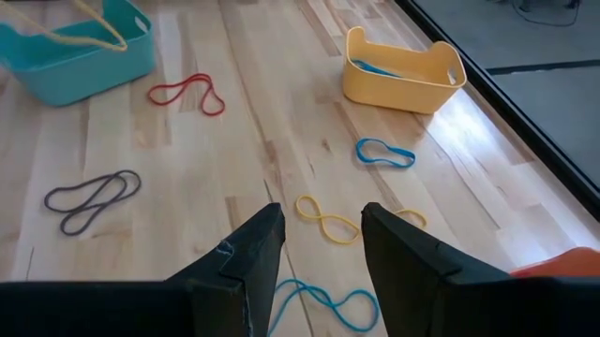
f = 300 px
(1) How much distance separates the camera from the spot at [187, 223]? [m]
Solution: ~0.289 meters
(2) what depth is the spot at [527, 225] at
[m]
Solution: ~0.335 meters
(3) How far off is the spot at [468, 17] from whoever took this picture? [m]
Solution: ~2.555 meters
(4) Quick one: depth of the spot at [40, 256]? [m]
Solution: ~0.255 meters
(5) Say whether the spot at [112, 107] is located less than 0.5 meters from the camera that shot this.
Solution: yes
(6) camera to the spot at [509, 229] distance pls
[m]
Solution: ~0.329 meters
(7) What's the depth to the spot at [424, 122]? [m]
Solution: ~0.413 meters
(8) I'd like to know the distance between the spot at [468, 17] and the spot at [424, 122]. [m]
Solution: ~2.761 meters
